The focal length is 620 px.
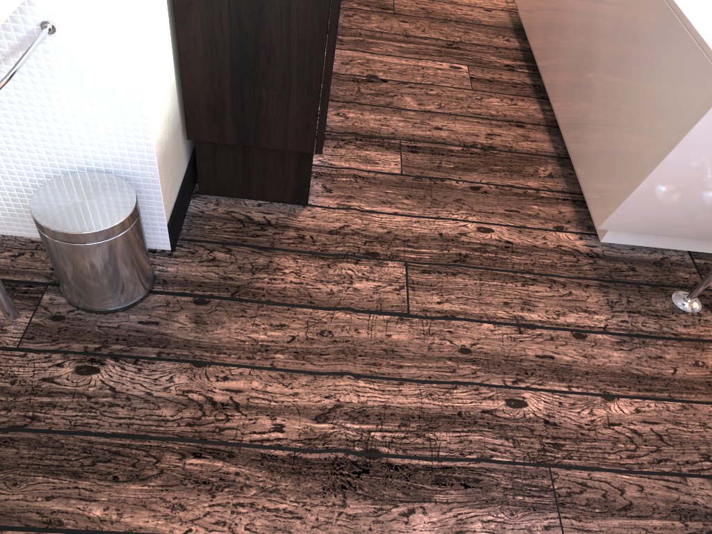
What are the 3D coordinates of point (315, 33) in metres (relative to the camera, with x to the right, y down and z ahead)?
(-0.09, -0.59, 1.41)

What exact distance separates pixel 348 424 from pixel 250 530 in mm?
309

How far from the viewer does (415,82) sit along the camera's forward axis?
2455 millimetres

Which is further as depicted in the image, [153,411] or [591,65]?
[591,65]

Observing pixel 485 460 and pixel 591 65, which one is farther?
pixel 591 65

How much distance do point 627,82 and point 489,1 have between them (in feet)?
5.58

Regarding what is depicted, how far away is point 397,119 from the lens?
2.25 m

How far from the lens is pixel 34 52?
120 cm

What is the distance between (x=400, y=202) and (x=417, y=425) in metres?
0.78

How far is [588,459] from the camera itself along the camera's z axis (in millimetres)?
1404

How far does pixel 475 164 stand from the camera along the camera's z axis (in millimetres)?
2115

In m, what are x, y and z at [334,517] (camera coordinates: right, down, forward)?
(-0.04, 0.46, 1.25)

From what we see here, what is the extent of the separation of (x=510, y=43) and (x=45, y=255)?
2.20 metres

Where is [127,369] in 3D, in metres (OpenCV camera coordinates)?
(-0.52, 0.18, 1.40)

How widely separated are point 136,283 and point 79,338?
180 millimetres

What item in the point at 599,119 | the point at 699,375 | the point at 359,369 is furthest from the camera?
the point at 599,119

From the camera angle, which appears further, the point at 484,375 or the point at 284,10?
the point at 484,375

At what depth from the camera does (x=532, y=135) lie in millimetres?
2289

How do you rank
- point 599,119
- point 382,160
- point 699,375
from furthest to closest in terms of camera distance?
point 382,160 > point 599,119 > point 699,375

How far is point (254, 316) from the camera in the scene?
5.07 feet

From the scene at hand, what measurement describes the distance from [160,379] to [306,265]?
0.50 meters

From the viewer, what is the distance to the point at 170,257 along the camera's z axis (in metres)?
1.64

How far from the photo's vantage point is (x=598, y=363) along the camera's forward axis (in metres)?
1.59
